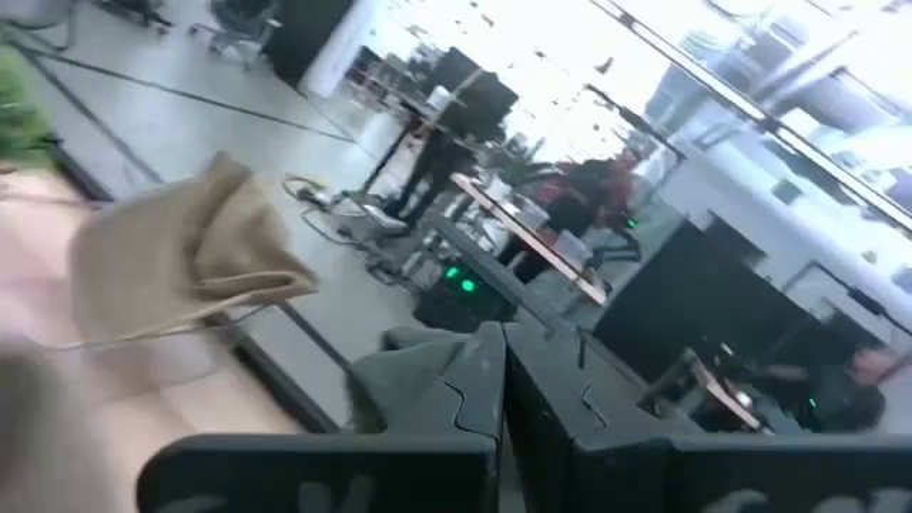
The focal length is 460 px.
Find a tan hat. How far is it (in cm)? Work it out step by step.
Location: (178, 254)
Edges: (72, 273), (280, 219)
Size in pixels = sqrt((280 - 72)^2 + (273 - 219)^2) = 215 px
Physical size ≈ 18.9 cm
Distance from the camera = focal length * physical size / size in pixels = 460 * 18.9 / 215 = 40.4 cm
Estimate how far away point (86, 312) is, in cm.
42.0
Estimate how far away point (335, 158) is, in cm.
449.2
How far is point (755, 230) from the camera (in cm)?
357.7
